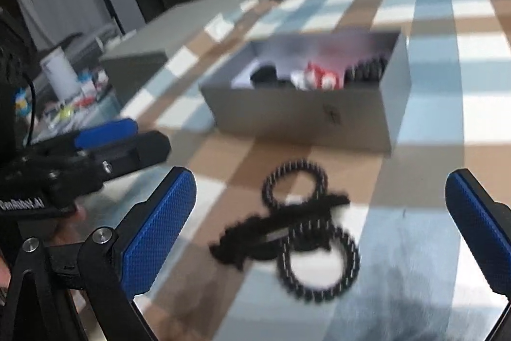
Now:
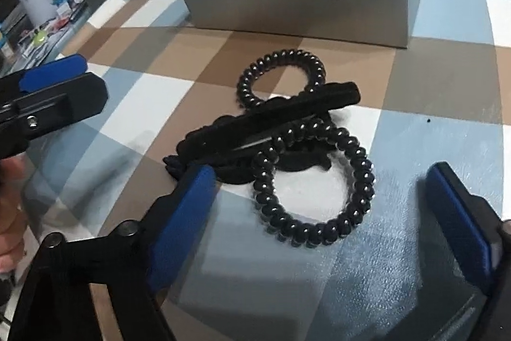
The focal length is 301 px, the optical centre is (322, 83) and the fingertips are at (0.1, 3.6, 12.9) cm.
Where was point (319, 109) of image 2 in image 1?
[322, 211]
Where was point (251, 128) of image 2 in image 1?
[274, 225]
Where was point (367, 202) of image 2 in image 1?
[354, 276]
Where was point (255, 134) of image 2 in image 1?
[276, 229]
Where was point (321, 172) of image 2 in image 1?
[325, 253]
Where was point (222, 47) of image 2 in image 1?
[246, 154]
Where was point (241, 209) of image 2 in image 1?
[267, 281]
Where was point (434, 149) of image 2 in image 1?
[408, 234]
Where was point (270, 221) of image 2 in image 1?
[288, 288]
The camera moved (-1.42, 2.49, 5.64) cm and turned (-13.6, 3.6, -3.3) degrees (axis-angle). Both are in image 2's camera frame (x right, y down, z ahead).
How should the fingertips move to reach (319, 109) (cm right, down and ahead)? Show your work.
Match in image 1: (322, 211)
Lens distortion: too large to triangulate
Depth ≈ 13.6 cm
Right of the camera = (x - centre x) * depth / focal length = (319 - 322) * 13.6 / 301 = -0.1 cm
Down from the camera = (y - centre y) * depth / focal length = (109 - 83) * 13.6 / 301 = 1.2 cm
Offset = (right, down, depth) - fingertips = (-0.1, 1.2, 13.6) - (0.1, 3.6, 12.9) = (-0.2, -2.4, 0.7) cm
Between the fingers? no
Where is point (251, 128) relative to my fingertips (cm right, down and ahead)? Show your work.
Match in image 1: (274, 225)
Lens distortion: too large to triangulate
Depth ≈ 14.0 cm
Right of the camera = (x - centre x) * depth / focal length = (251 - 322) * 14.0 / 301 = -3.3 cm
Down from the camera = (y - centre y) * depth / focal length = (128 - 83) * 14.0 / 301 = 2.1 cm
Offset = (right, down, depth) - fingertips = (-3.3, 2.1, 14.0) - (0.1, 3.6, 12.9) = (-3.4, -1.5, 1.1) cm
Between the fingers? maybe
